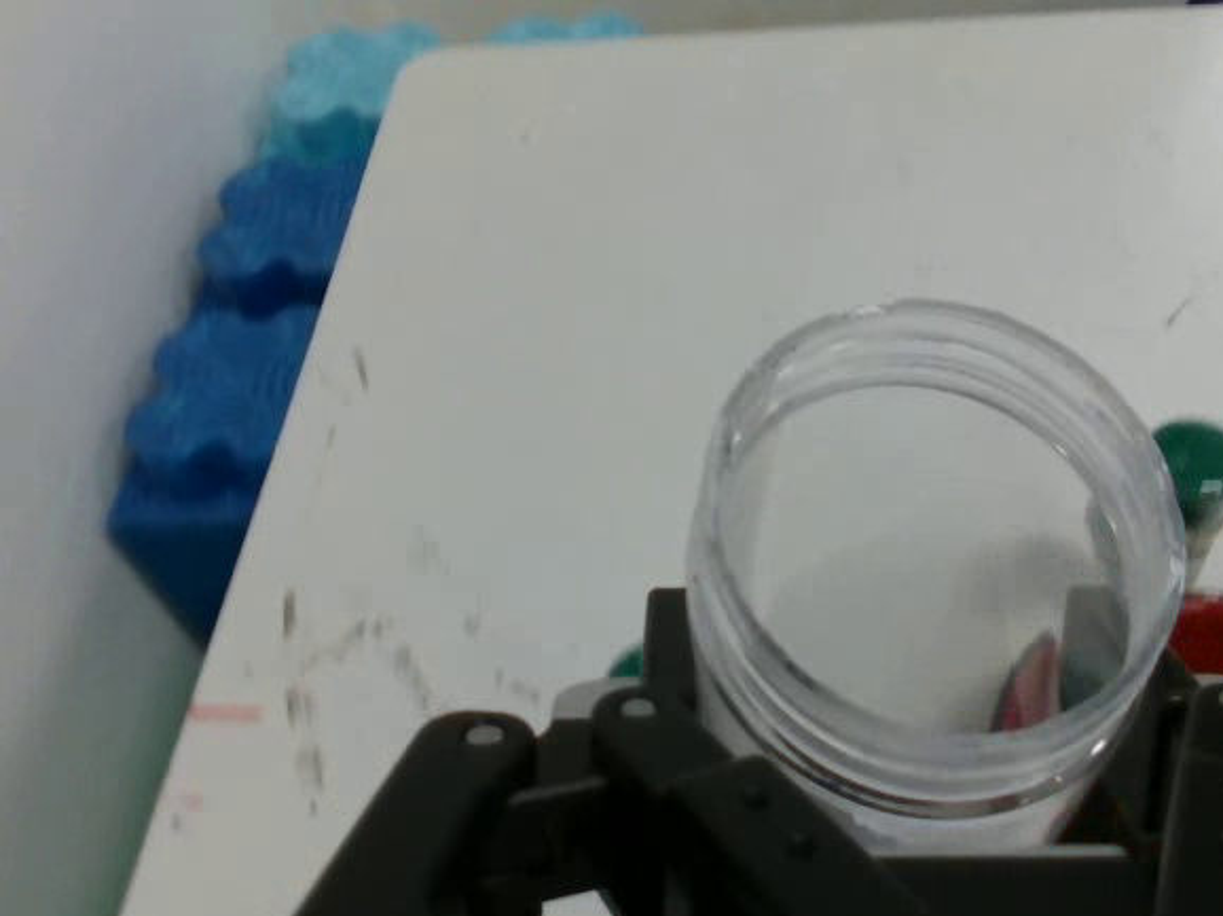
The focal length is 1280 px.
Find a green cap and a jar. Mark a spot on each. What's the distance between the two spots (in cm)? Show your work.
Green cap: at (1207, 460), depth ≈ 45.8 cm
Jar: at (915, 460), depth ≈ 19.0 cm
Gap in the image plane ≈ 15.3 cm
Depth gap = 45.8 - 19.0 = 26.8 cm
Distance = √(gap in the image plane² + depth gap²) = √(15.3² + 26.8²) = 30.9 cm
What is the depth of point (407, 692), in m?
0.55
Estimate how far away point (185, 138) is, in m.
0.83
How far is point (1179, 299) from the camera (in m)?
0.64
